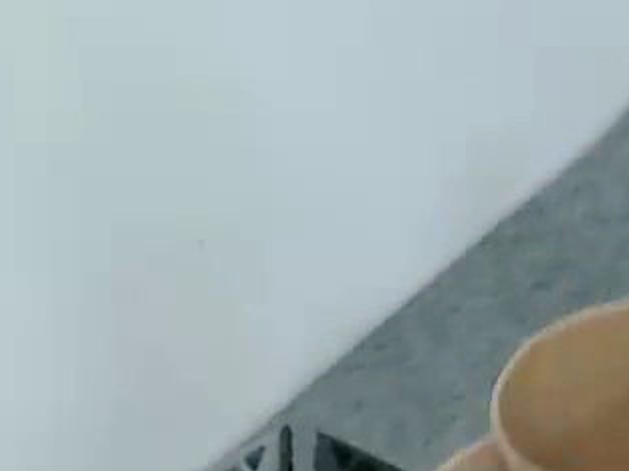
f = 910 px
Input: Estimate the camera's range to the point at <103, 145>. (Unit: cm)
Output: 46.2 centimetres
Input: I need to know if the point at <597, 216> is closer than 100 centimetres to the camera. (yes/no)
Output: Yes
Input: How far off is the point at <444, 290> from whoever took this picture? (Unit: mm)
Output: 534 millimetres
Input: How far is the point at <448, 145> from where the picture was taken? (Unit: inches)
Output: 24.1 inches
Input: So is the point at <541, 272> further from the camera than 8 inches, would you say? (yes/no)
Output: Yes
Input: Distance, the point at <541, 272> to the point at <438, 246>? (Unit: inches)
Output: 4.6 inches
